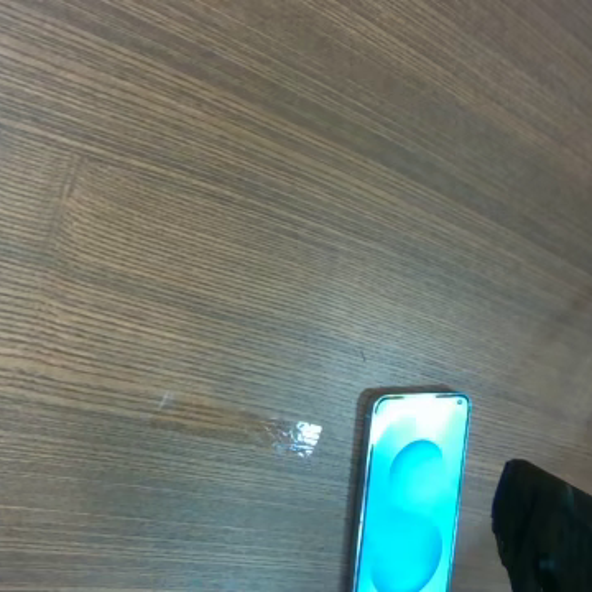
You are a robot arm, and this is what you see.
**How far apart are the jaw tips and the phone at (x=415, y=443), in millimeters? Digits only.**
229

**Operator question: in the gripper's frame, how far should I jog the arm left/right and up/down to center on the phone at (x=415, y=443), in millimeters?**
95 to the right, then 132 down

